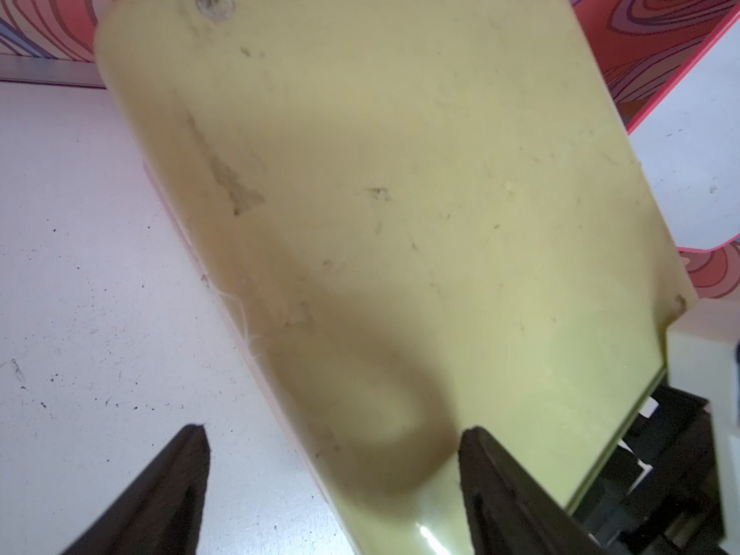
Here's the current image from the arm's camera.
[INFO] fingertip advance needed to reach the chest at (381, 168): 4.0 cm
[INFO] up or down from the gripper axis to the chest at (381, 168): up
